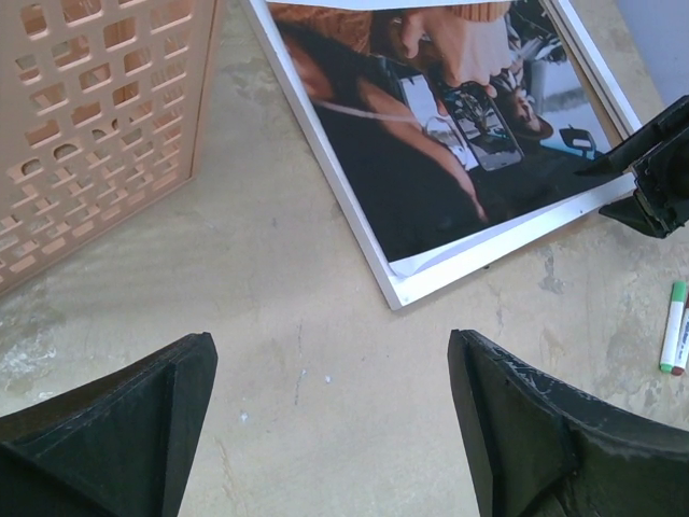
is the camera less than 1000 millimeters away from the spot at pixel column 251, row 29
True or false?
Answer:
true
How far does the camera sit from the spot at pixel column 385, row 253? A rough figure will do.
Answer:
approximately 414 millimeters
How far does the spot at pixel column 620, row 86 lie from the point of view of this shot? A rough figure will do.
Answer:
approximately 642 millimeters
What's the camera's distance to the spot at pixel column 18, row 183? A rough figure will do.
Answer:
approximately 225 millimeters
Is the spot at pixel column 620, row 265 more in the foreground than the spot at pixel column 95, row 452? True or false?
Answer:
false
